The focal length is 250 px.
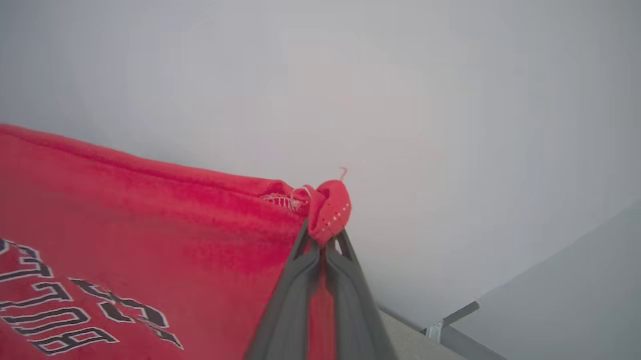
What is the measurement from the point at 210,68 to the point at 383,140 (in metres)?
0.303

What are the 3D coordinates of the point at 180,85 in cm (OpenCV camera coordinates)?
(-25.1, -17.0, 44.4)

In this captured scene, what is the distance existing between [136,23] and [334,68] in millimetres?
349

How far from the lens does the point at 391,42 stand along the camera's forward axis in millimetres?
295

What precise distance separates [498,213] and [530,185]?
6.3 centimetres

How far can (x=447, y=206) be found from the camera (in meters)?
0.402

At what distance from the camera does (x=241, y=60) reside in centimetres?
38.0

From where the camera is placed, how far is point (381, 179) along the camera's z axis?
0.419 meters

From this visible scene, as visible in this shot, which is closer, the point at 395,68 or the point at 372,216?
the point at 395,68

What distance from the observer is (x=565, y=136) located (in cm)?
28.3

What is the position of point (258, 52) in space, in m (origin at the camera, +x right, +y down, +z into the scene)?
(-0.090, -0.187, 0.362)

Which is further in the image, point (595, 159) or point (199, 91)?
point (199, 91)

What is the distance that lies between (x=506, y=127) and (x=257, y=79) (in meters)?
0.351

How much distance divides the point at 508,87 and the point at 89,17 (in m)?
0.672

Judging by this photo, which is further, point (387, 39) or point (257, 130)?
point (257, 130)

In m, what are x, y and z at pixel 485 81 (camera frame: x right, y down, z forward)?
(0.191, -0.114, 0.282)

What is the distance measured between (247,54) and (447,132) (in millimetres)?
307

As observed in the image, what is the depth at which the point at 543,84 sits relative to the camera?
0.261m

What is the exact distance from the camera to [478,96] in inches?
11.59

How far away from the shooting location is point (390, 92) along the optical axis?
330mm

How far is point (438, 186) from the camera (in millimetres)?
389
